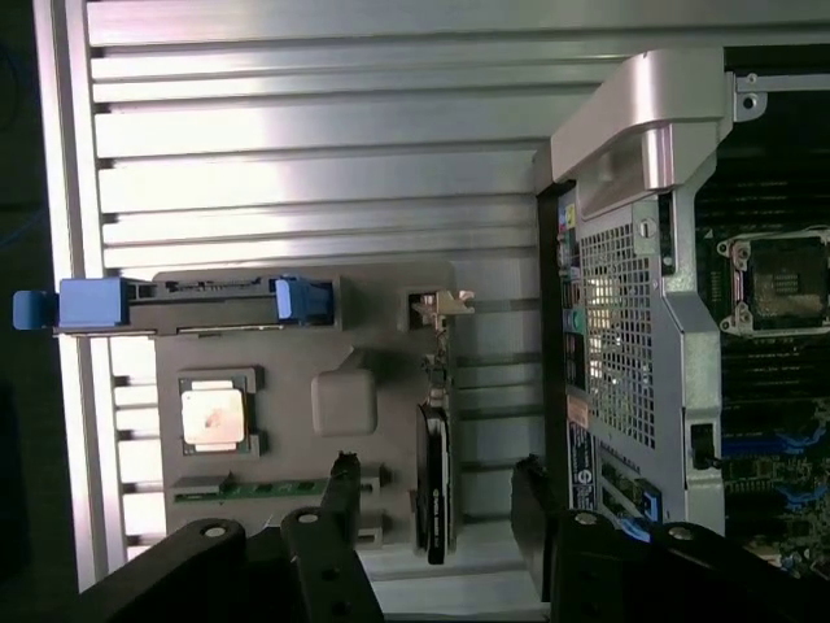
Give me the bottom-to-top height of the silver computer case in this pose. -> Its top is 6.7 inches up.
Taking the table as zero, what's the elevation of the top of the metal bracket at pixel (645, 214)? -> It reaches 6.1 inches.
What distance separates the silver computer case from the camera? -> 9.3 inches.
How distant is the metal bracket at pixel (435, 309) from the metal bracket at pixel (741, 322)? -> It's about 9.9 inches.
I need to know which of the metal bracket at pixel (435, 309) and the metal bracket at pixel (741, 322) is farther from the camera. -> Farther: the metal bracket at pixel (741, 322)
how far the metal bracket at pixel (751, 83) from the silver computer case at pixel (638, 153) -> Somewhere around 2.0 inches.
